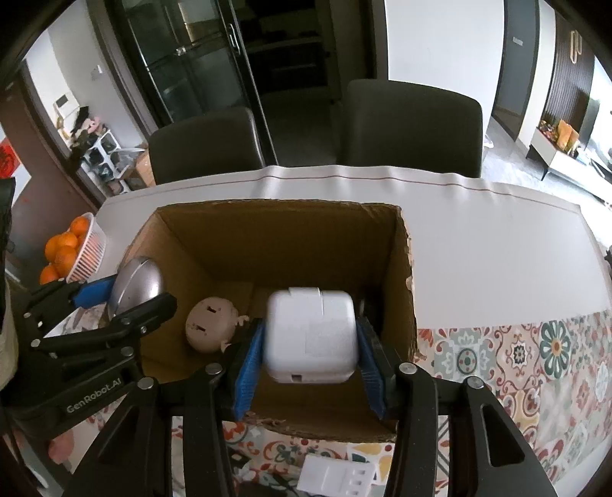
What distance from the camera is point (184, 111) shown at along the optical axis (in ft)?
3.846

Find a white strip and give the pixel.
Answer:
[337,476]

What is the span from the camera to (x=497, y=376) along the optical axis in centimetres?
19.8

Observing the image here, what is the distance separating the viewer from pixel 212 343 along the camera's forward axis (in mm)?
231

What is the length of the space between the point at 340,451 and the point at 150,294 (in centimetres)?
23.9

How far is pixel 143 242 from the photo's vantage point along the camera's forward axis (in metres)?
0.190

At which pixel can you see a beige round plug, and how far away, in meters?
[210,323], 0.237 meters

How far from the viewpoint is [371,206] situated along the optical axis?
0.525 feet

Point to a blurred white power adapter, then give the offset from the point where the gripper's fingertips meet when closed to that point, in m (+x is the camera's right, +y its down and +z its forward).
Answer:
(312,337), offset (0.000, -0.004, -0.028)

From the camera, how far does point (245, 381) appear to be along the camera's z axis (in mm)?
76

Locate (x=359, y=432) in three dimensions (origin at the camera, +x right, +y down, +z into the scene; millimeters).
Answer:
(24, 81, 90)

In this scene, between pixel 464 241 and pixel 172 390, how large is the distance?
0.377 m

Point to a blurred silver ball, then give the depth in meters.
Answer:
(138,285), 0.131 meters

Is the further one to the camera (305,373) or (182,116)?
(182,116)

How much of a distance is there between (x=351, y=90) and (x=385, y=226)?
0.480 meters

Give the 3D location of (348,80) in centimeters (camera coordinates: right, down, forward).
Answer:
(22.2, -104.5, 103.6)

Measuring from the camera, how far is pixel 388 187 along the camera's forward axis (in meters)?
0.378

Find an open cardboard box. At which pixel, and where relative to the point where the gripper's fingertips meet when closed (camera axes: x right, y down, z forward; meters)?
(406,268), offset (0.058, -0.034, 0.007)

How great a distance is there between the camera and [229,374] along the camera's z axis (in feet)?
0.245

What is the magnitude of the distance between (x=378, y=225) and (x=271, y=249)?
0.337 ft

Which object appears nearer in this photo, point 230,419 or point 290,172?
point 230,419

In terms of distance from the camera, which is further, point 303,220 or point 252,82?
point 252,82
